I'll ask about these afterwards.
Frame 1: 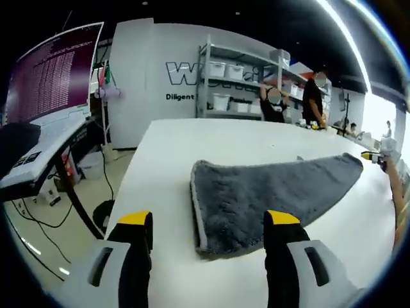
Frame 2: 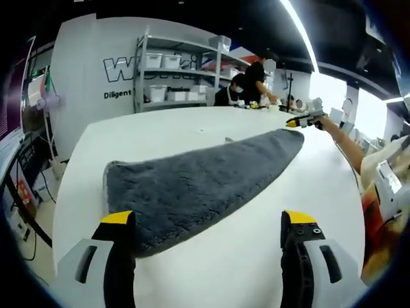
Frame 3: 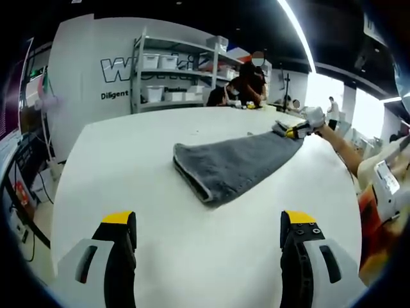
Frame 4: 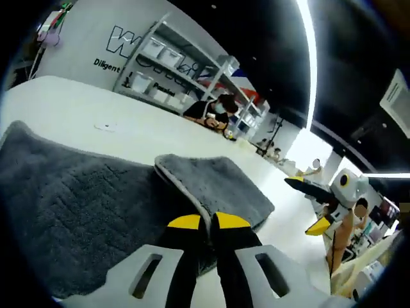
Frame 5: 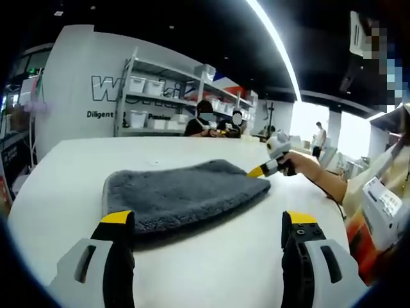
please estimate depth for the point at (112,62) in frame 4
1.44 meters
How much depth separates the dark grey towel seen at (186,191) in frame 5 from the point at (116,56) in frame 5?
1.34 meters
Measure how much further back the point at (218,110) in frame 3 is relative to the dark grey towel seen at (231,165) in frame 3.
0.82 meters
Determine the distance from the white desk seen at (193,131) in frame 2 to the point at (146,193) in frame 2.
0.35 meters
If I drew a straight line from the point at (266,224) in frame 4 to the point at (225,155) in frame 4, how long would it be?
0.41 meters
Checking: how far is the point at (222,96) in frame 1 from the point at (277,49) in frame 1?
2.43 meters
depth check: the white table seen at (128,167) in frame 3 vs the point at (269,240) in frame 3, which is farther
The white table seen at (128,167) in frame 3
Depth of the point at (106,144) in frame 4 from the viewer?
0.20 meters
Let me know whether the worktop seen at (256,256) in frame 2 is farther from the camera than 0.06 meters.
Yes
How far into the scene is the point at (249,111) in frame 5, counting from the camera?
4.98 meters
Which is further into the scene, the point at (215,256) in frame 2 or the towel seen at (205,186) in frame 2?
The towel seen at (205,186) in frame 2
